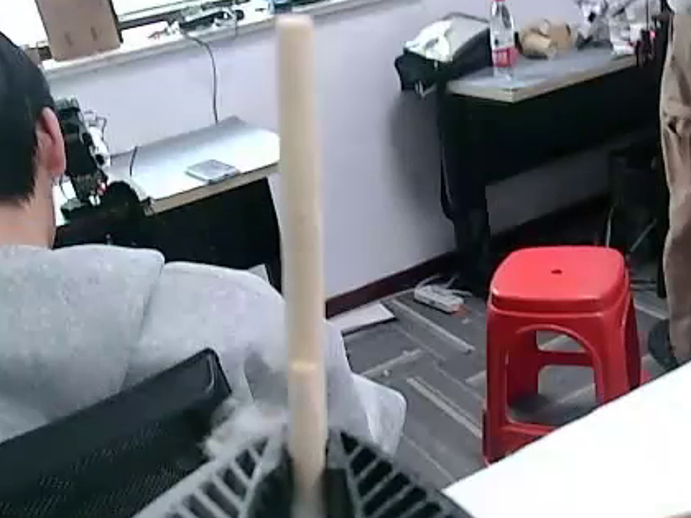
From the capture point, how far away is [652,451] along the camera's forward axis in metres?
0.563

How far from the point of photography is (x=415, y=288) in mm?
2477

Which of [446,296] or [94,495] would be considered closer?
[94,495]

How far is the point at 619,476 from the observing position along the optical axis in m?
0.547

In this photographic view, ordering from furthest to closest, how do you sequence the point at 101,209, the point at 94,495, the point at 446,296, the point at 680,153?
the point at 446,296
the point at 680,153
the point at 101,209
the point at 94,495

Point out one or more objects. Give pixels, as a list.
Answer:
- single chopstick (295, 224)

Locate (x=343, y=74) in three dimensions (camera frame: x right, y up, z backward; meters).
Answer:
(-0.007, 0.546, -2.250)

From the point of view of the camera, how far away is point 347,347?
220.4cm

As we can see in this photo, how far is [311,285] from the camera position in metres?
0.125

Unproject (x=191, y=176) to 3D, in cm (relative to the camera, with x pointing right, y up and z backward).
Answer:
(-35.2, 18.8, -171.5)

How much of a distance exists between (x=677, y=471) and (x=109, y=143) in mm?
1810

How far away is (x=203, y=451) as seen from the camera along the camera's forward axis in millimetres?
554

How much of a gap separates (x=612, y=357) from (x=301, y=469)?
141.2 centimetres

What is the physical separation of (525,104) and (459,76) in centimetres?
28.0

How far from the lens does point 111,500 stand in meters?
0.534

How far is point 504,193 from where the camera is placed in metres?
2.537

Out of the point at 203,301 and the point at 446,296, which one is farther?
the point at 446,296

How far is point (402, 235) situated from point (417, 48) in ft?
1.951
